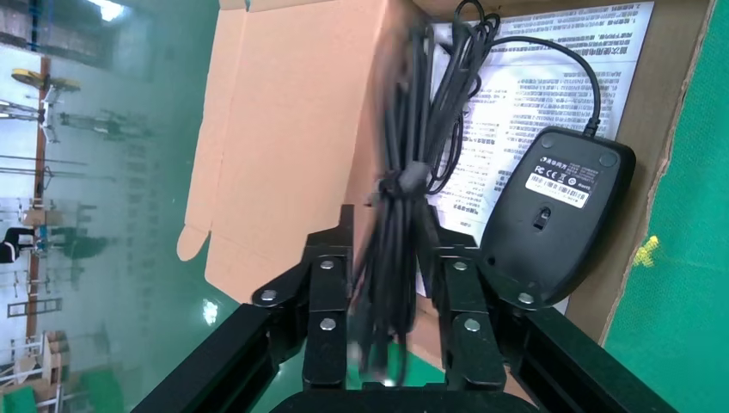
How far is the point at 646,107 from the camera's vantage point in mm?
190

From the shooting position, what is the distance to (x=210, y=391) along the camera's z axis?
0.077 m

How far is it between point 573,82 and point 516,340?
0.568ft

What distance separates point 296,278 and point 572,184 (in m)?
0.158

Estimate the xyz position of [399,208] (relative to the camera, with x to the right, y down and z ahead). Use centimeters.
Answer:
(1.4, -0.1, 15.9)

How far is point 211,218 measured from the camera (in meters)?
0.402

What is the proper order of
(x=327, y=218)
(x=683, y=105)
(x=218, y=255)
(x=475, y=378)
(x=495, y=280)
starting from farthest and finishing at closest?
(x=218, y=255) > (x=327, y=218) > (x=683, y=105) > (x=495, y=280) > (x=475, y=378)

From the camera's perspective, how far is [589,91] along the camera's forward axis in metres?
0.209

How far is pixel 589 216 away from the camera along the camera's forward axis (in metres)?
0.190

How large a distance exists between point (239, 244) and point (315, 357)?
0.975 ft

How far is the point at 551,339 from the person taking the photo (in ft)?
0.303

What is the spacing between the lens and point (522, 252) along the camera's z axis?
0.212 meters

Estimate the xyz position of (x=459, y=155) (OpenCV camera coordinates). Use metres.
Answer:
(0.065, -0.039, 0.259)

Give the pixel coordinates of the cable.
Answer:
[404,207]

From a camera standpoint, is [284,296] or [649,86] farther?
[649,86]

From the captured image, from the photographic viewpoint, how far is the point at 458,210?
0.260 m

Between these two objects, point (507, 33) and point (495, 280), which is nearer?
point (495, 280)

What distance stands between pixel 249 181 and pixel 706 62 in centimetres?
32.8
